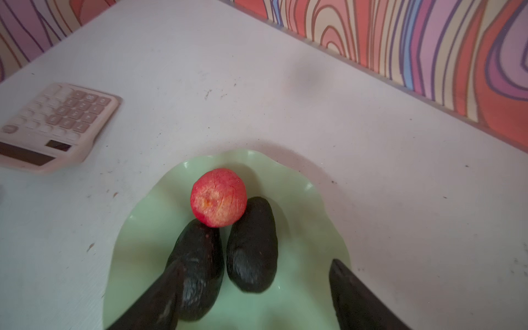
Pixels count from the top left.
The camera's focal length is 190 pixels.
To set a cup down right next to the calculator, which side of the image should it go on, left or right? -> left
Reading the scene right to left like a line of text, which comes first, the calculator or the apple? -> the apple
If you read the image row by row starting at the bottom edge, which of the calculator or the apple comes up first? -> the apple
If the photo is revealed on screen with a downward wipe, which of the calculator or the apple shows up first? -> the calculator
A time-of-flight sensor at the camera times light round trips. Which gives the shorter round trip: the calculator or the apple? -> the apple
